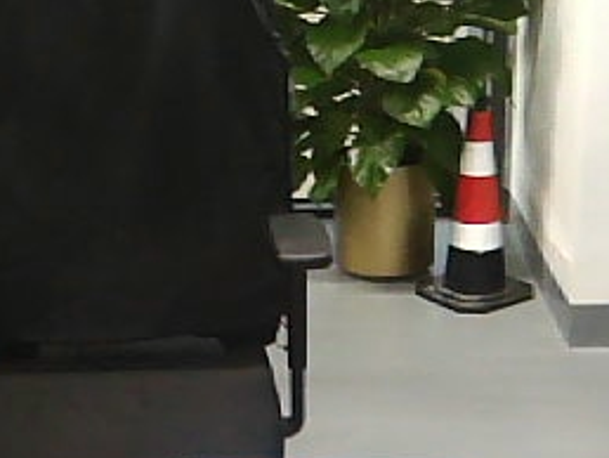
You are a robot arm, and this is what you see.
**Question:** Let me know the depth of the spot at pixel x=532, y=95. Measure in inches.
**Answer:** 121.8

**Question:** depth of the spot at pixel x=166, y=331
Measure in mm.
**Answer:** 1759

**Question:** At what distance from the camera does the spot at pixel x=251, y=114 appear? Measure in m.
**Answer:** 1.756

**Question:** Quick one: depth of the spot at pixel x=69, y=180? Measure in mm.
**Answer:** 1740

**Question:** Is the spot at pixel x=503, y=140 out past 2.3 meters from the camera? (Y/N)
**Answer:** Y.

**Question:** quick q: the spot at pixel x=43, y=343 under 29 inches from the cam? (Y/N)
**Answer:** N.

